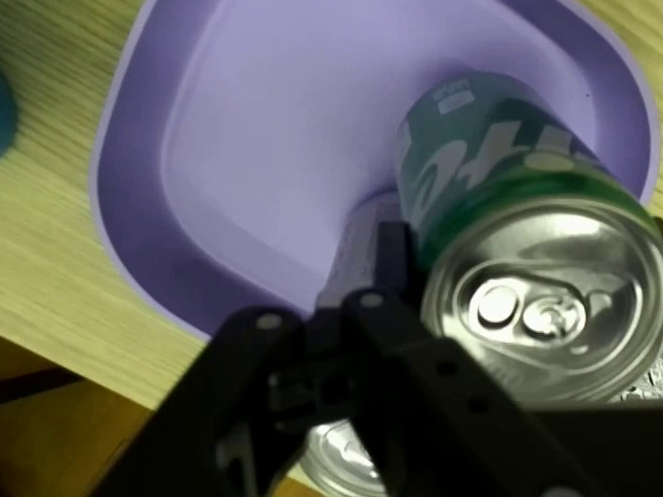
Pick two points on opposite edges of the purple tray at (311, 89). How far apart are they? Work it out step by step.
True span ≈ 17.4 cm
Edge pixels: (92, 162), (574, 2)
Span in the image = sqrt((574 - 92)^2 + (162 - 2)^2) = 508 px
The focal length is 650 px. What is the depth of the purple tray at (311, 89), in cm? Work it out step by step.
Depth = focal length * true span / span in the image = 650 * 17.4 / 508 = 22.3 cm
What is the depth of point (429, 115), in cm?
20.1
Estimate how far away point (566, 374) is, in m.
0.14
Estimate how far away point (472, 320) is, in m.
0.14
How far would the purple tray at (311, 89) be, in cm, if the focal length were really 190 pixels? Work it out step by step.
Depth = focal length * true span / span in the image = 190 * 17.4 / 508 = 6.5 cm
